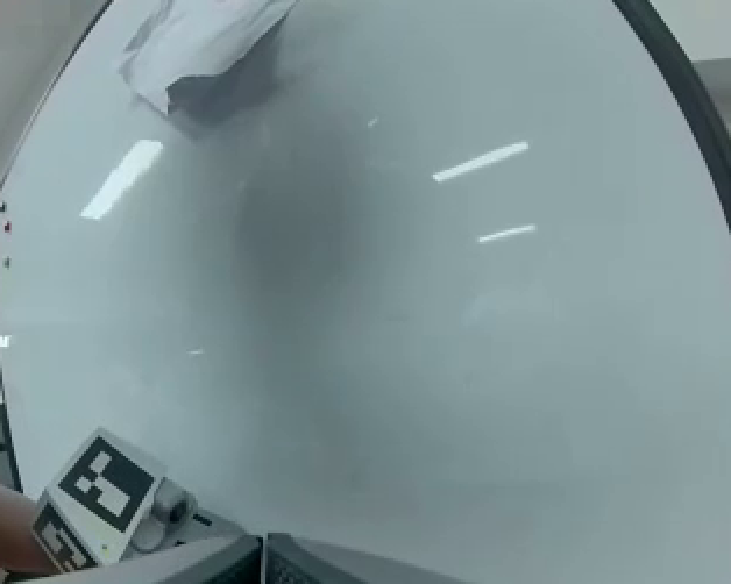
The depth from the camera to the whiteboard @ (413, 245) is 20.4 cm.
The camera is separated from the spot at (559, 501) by 15.9 cm.
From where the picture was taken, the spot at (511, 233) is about 18.5 cm away.
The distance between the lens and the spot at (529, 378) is 17.4 cm.
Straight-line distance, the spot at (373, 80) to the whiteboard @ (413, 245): 11.2 cm.
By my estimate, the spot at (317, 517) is 21.0 cm from the camera.
